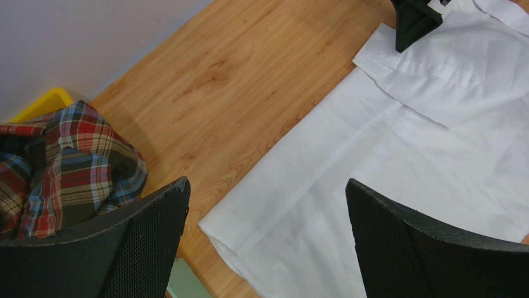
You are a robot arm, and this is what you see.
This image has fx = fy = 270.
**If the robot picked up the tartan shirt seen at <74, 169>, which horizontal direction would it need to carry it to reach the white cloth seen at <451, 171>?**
right

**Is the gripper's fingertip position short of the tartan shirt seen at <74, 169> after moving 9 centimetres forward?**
yes

